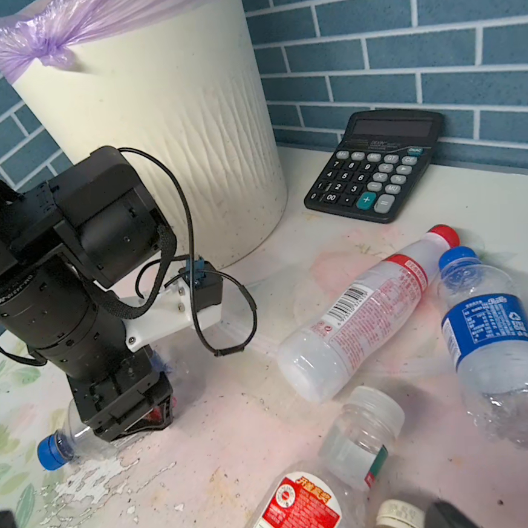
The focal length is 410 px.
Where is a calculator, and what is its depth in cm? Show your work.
Pixel: (374, 169)
Endpoints: (346, 216), (407, 109)
Size in the image = √((407 − 346)² + (216 − 109)²) = 123 px
Actual size ≈ 15.2 cm
Distance = focal length × actual size ÷ size in the image = 410 × 15.2 ÷ 123 = 50.7 cm
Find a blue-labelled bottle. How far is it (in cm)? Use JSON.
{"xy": [515, 386], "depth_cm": 25.4}
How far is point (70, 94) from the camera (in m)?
0.362
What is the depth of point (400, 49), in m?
0.464
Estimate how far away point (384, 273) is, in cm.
35.4
